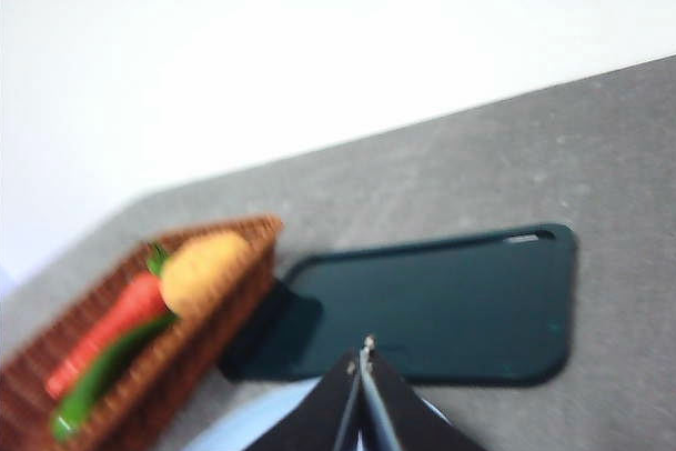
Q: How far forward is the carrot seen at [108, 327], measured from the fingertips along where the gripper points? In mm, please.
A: In the gripper's forward direction, the gap from the tips to the carrot seen at [108, 327] measures 301mm.
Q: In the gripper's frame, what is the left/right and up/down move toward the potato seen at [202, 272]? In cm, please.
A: The alignment correction needed for the potato seen at [202, 272] in the gripper frame is 13.9cm left and 9.3cm down.
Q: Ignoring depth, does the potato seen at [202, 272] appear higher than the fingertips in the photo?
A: Yes.
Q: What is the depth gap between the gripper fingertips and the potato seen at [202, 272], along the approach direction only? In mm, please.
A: Ignoring sideways offset, the potato seen at [202, 272] is ahead of the fingertips along the approach axis by 302mm.
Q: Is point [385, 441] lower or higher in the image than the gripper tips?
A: In the image, point [385, 441] appears lower than the gripper tips.
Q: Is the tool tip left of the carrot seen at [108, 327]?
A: No.
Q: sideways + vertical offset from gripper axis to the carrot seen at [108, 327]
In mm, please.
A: The sideways and vertical offset from the gripper's axis to the carrot seen at [108, 327] is 229mm left and 146mm down.
